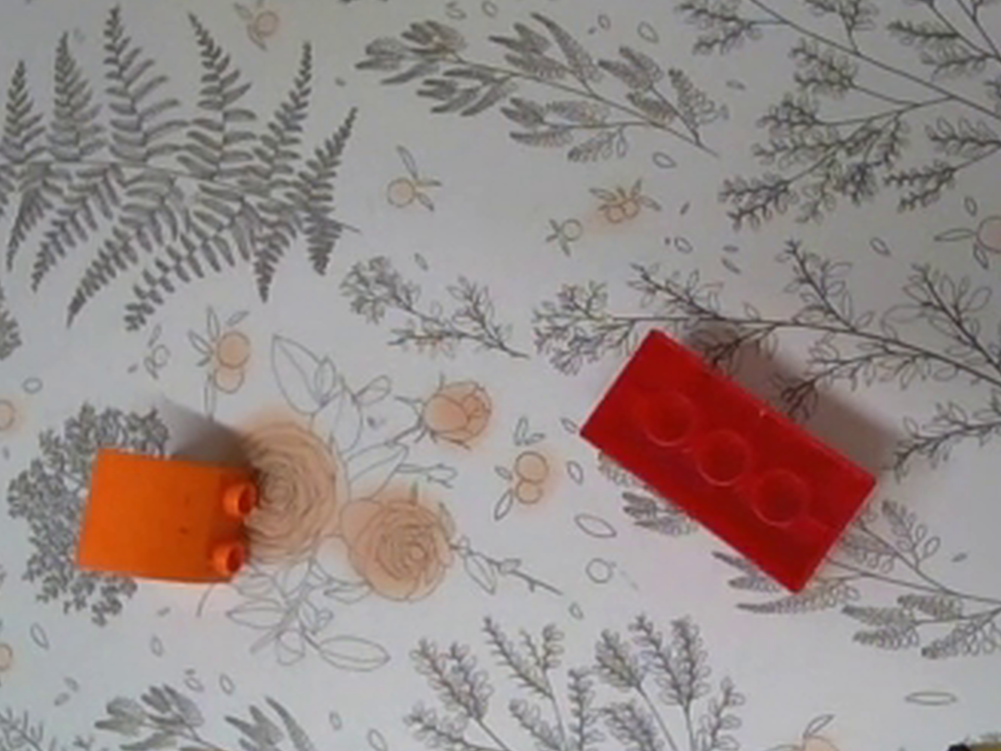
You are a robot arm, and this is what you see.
If a zoomed-in crop is centered on the orange lego near (160, 520) and I want it on the red lego near (727, 456) instead, which way do I slide the crop, left or right? right
To look directly at the red lego near (727, 456), should a person sharing the camera's viewpoint turn right or left? right
If the orange lego near (160, 520) were pushed a little toward the right edge of the frame, would it get farther from the centre? no
